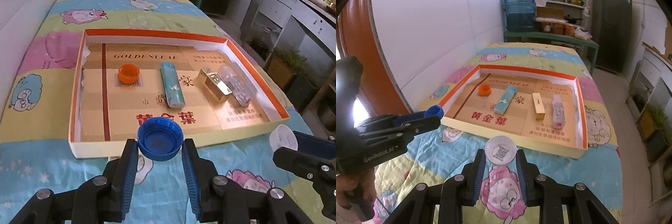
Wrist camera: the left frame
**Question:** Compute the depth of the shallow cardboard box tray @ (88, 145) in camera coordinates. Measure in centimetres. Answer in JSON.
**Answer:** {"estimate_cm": 16.1}

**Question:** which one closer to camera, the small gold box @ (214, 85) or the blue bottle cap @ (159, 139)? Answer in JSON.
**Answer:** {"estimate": "blue bottle cap"}

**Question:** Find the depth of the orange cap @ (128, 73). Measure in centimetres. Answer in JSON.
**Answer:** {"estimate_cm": 27.1}

